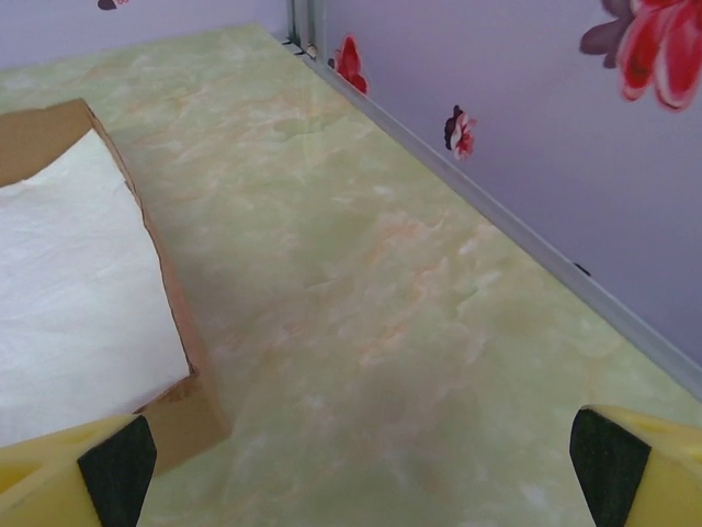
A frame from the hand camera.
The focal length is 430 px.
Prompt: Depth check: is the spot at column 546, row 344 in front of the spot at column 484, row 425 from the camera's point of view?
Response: no

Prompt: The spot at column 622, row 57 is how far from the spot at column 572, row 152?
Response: Roughly 6.4 cm in a straight line.

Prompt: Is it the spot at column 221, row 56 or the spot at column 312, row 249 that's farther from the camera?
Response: I think the spot at column 221, row 56.

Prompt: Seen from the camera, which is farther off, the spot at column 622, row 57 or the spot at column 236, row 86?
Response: My answer is the spot at column 236, row 86.

